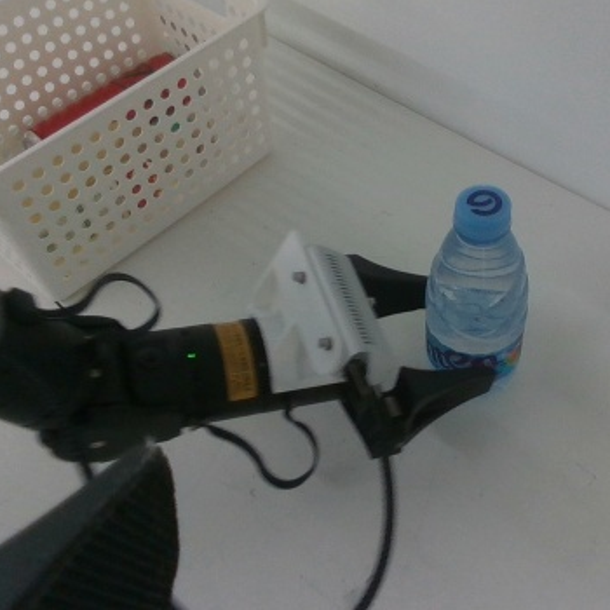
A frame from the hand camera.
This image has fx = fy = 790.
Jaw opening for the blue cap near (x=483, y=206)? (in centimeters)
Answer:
3.0 centimeters
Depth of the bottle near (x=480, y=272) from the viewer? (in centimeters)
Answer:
44.7 centimeters
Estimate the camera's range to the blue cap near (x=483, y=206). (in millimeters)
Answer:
432 millimeters
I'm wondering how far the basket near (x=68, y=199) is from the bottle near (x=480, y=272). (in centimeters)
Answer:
28.7 centimeters
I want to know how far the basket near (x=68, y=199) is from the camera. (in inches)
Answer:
21.2 inches
